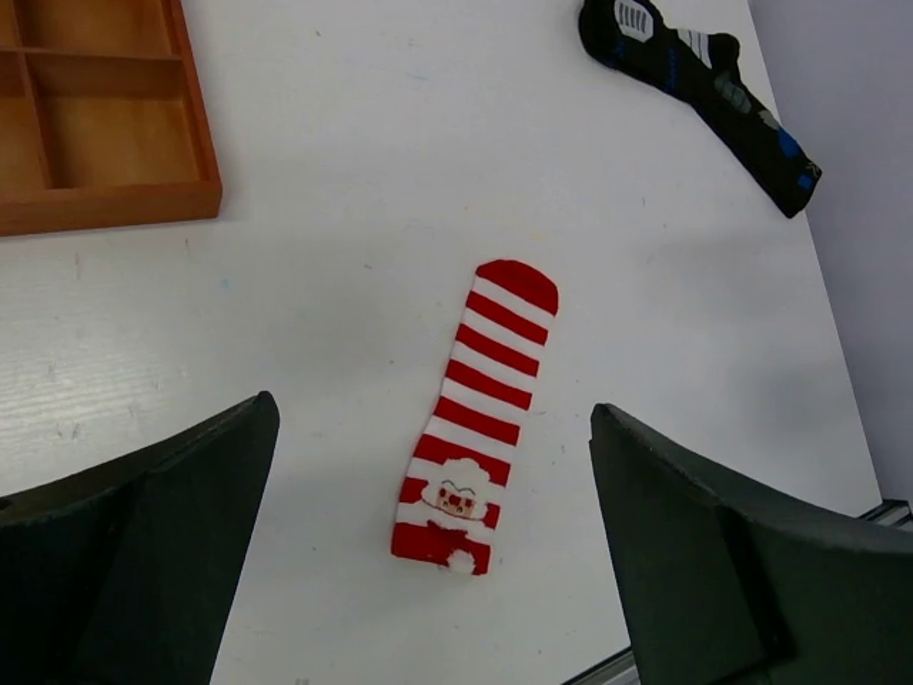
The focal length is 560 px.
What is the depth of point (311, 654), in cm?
37.0
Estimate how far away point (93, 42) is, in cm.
36.4
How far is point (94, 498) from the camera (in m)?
0.08
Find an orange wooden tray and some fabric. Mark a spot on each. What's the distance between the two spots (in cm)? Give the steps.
Orange wooden tray: pixel (106, 139), depth ≈ 35.7 cm
Fabric: pixel (451, 495), depth ≈ 42.2 cm
Offset across the image ≈ 33.2 cm
Depth offset = 42.2 - 35.7 = 6.5 cm
Total distance = sqrt(offset across the image^2 + depth offset^2) = sqrt(33.2^2 + 6.5^2) = 33.8 cm
